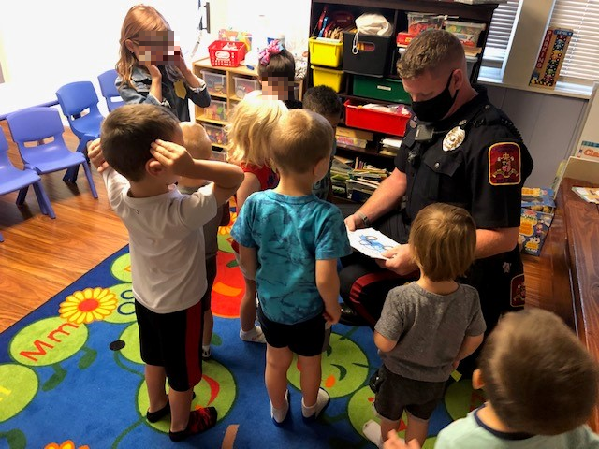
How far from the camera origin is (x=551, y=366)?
736mm

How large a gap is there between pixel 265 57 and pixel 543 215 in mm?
1982

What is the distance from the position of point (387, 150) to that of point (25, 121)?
2510 millimetres

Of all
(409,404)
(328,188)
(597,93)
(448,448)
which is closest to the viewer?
(448,448)

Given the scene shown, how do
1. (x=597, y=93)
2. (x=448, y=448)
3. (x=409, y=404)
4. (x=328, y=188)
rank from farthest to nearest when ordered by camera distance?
1. (x=597, y=93)
2. (x=328, y=188)
3. (x=409, y=404)
4. (x=448, y=448)

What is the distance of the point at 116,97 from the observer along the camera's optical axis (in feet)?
13.1

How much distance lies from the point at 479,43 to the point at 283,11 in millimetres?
1538

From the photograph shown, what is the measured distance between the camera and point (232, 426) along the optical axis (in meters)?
1.76

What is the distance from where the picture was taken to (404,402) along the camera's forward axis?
1.44 meters

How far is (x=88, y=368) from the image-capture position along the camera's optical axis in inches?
78.3

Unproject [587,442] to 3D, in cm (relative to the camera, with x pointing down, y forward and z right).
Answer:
(42, 87, 55)

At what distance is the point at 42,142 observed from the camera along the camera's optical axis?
3.51 meters

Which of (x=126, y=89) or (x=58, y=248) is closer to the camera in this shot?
(x=126, y=89)

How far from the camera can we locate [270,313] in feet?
4.89

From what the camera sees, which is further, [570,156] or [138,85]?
[570,156]

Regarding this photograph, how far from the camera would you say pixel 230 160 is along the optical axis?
66.9 inches

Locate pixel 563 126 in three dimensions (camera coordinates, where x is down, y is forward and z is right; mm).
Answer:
(-673, 3143, 1819)

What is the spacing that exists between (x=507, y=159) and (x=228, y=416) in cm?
143

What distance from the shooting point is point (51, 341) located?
2.12 metres

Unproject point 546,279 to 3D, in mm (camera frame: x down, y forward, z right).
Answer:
(336, 2799, 1511)

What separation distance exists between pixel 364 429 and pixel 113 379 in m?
1.06

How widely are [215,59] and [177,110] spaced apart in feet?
3.79

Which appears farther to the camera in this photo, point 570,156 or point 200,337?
point 570,156
